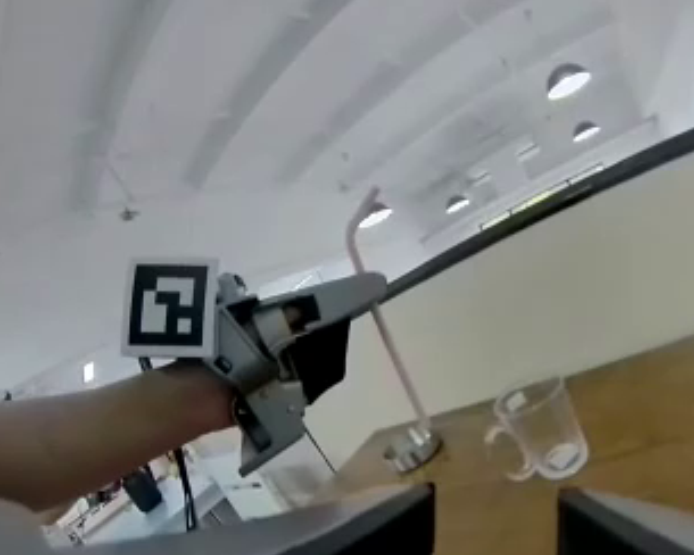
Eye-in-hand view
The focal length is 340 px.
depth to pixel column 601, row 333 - 414 mm
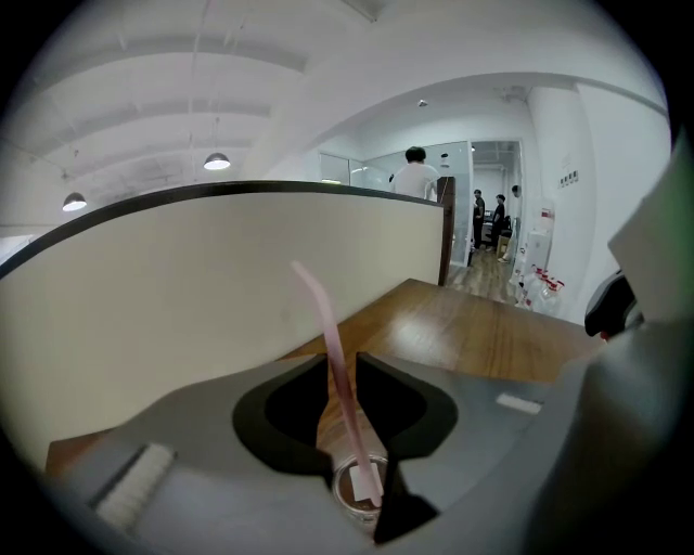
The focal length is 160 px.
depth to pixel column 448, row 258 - 1386 mm
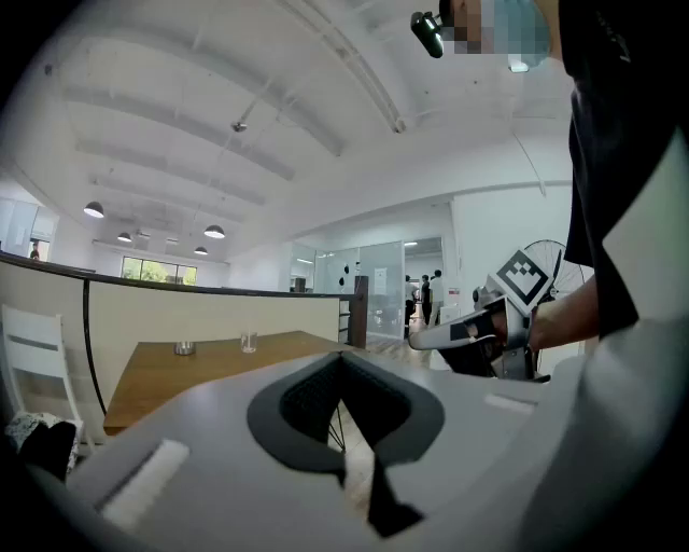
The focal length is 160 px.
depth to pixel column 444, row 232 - 3314 mm
